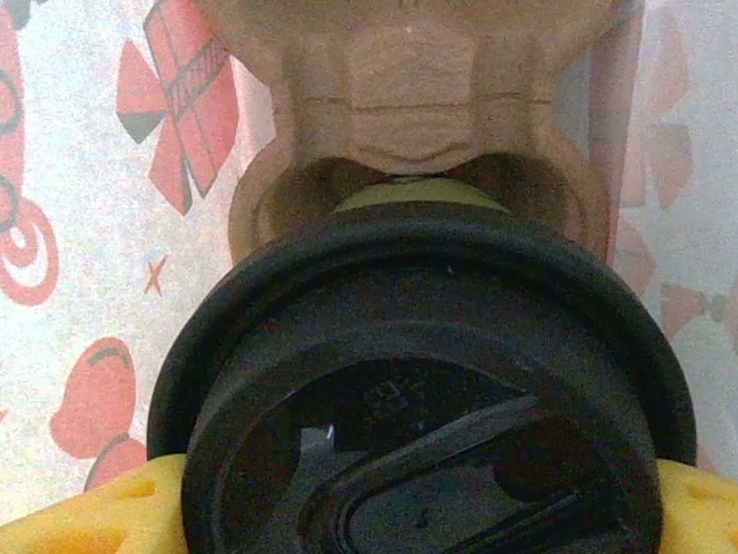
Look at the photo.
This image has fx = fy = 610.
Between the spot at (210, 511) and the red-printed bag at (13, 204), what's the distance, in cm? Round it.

5

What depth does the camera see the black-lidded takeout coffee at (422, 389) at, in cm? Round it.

8

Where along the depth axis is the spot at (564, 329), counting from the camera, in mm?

81

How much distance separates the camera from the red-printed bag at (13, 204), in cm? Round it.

9

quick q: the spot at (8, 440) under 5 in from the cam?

yes

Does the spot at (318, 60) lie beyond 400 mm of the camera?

no

